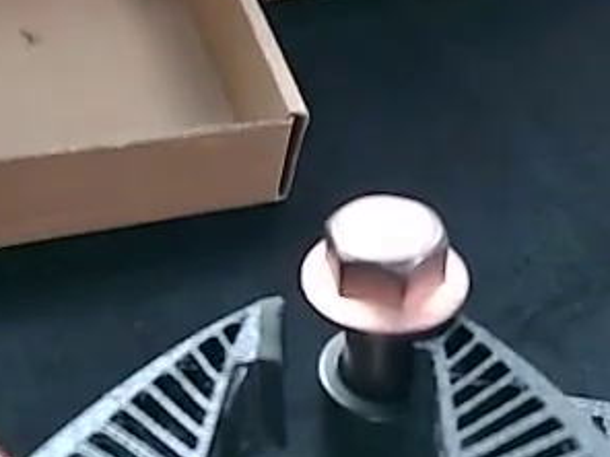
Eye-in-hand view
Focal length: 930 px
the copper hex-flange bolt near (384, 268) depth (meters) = 0.112
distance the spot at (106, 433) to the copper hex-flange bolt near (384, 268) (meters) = 0.036
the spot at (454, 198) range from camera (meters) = 0.403
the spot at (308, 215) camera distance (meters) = 0.384
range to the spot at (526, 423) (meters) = 0.097
